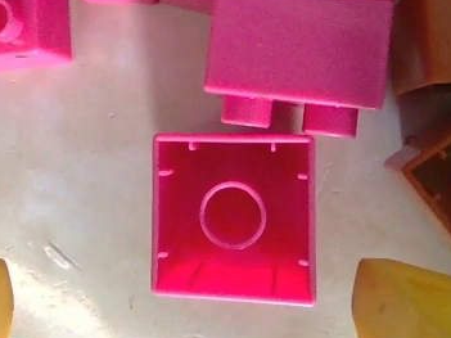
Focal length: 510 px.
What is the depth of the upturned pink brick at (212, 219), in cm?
9.8
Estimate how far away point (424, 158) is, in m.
0.090
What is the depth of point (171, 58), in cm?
12.6
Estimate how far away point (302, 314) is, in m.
0.116
